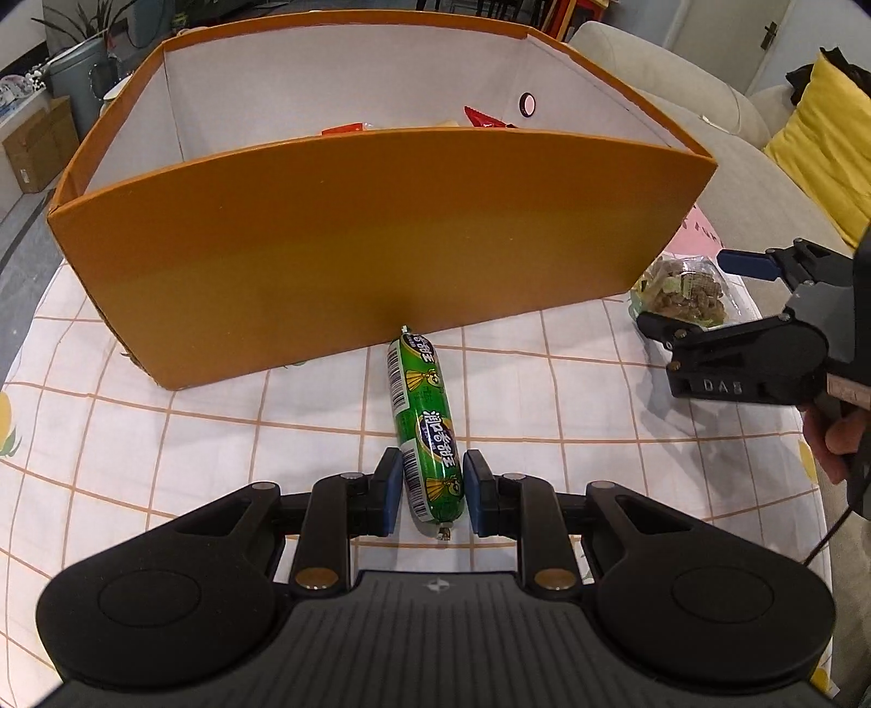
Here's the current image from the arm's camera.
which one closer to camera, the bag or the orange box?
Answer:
The orange box
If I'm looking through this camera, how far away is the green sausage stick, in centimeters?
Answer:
15.3 centimetres
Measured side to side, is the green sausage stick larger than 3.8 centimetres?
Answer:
No
